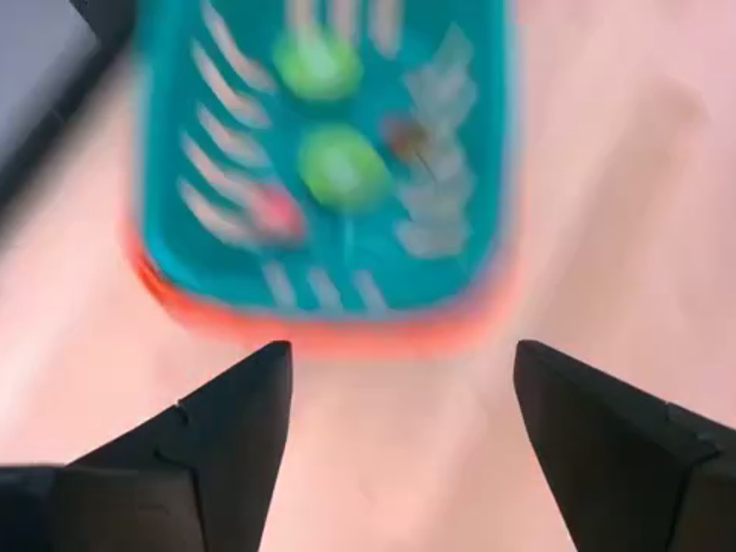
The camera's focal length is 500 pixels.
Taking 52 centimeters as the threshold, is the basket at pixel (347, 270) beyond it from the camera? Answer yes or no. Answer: No.
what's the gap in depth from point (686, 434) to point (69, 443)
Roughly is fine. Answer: Seen from the camera, point (69, 443) lies further off than point (686, 434) by about 21 centimeters.
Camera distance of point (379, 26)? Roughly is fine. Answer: Point (379, 26) sits 32 centimeters from the camera.
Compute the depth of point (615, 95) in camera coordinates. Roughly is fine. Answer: Along the camera's viewing axis, point (615, 95) is 34 centimeters out.
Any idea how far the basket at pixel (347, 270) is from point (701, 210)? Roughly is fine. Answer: Point (701, 210) lies at a distance from the basket at pixel (347, 270) of about 24 centimeters.
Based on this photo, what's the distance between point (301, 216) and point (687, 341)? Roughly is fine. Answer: In the real scene, point (301, 216) and point (687, 341) are separated by 25 centimeters, point to point.
